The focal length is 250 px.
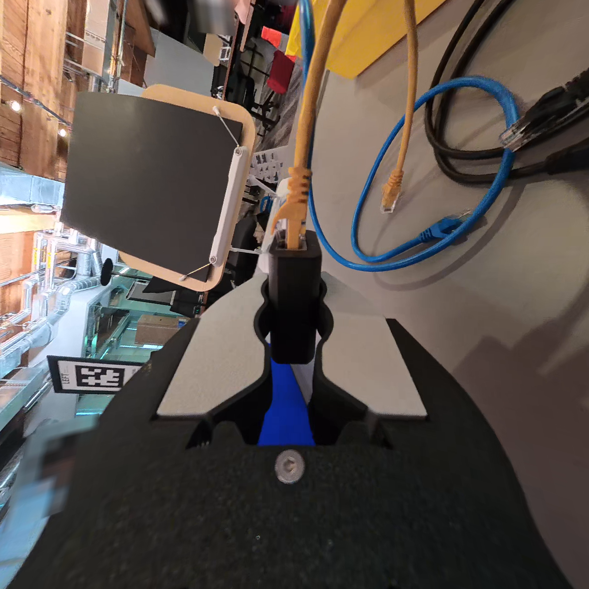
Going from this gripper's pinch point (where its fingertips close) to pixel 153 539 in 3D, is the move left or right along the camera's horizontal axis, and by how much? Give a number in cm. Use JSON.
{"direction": "left", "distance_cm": 2.2}

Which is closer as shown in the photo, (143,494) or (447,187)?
(143,494)

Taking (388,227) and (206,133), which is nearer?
(388,227)

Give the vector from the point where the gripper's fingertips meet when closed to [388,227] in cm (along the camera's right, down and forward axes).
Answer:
(9.5, -5.7, 10.2)

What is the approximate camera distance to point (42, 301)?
159.41 inches

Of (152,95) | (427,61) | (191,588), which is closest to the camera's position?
(191,588)

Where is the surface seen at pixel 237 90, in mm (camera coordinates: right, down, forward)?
(-875, -3143, 3799)

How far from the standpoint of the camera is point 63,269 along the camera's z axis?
4901mm

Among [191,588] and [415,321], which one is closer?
[191,588]

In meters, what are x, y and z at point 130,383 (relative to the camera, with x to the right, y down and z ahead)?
(-0.046, 0.025, 0.069)

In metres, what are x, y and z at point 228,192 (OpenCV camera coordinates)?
(-0.116, -0.179, 0.432)

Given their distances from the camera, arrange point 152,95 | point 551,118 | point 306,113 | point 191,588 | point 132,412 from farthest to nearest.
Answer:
point 152,95, point 551,118, point 306,113, point 132,412, point 191,588

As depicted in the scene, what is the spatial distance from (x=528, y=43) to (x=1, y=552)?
6648 millimetres

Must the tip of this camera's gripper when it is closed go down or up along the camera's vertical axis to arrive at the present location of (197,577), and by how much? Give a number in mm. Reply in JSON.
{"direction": "down", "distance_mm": 52}

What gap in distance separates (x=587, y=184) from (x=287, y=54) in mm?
384

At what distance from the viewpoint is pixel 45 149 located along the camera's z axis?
3.800 m

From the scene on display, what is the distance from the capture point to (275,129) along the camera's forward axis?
3.985m

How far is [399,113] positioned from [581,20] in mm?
141

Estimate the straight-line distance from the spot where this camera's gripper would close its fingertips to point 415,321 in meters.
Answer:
0.117

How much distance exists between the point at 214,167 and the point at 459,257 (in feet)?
1.377

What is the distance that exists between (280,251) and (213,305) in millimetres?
35

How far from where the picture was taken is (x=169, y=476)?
4.7cm

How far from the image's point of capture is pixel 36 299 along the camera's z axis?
13.307 feet

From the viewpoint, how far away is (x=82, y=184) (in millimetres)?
540

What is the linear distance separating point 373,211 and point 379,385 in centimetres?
24.2

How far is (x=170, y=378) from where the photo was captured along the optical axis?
0.071 metres

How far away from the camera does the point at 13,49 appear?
325.3 cm
